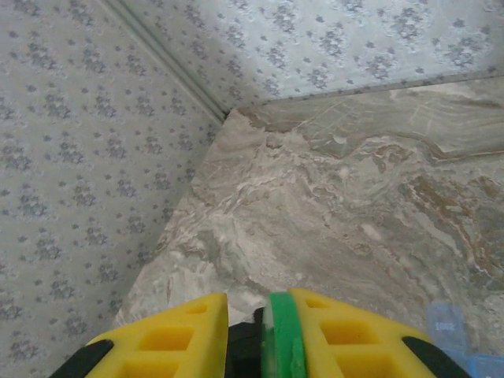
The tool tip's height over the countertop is 29.4 centimetres.
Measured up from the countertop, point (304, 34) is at 12.7 centimetres.
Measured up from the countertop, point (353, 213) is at 0.0 centimetres.
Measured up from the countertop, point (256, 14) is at 18.6 centimetres.
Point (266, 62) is 9.6 centimetres above the countertop.
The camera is 37.4 centimetres above the countertop.
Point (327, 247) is 0.0 centimetres above the countertop.
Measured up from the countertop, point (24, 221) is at 22.0 centimetres.
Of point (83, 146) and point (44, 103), point (83, 146) is lower.
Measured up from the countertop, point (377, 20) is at 11.5 centimetres.
